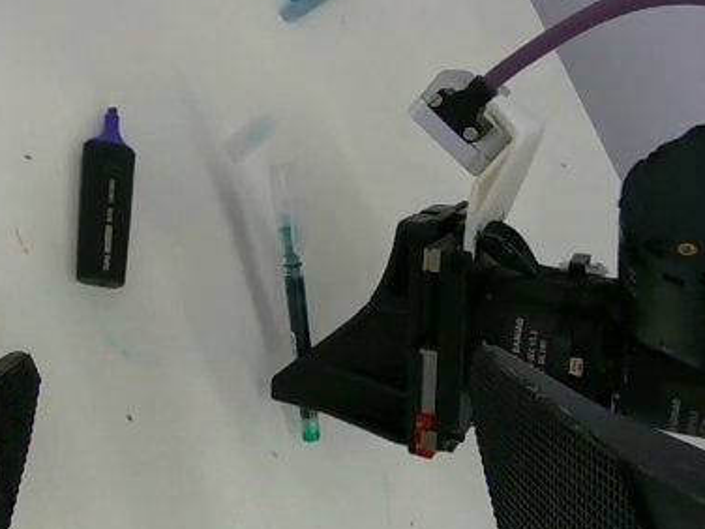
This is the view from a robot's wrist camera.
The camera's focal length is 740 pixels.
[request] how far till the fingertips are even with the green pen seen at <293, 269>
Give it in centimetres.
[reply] I'd say 18.2 centimetres.
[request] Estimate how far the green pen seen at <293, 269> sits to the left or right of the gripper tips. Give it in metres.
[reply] Should be 0.023 metres right.
